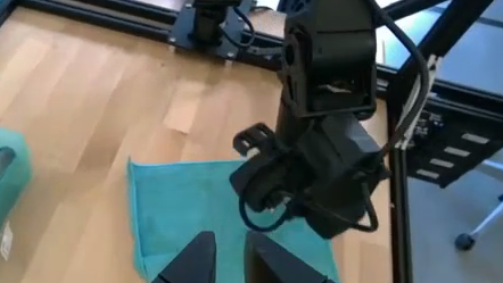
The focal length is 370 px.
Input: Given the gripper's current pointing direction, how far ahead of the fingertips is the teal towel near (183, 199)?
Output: about 393 millimetres
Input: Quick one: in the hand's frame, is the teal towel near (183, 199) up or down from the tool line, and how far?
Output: down by 140 millimetres
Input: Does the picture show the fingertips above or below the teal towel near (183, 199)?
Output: below
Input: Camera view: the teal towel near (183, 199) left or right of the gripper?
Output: left
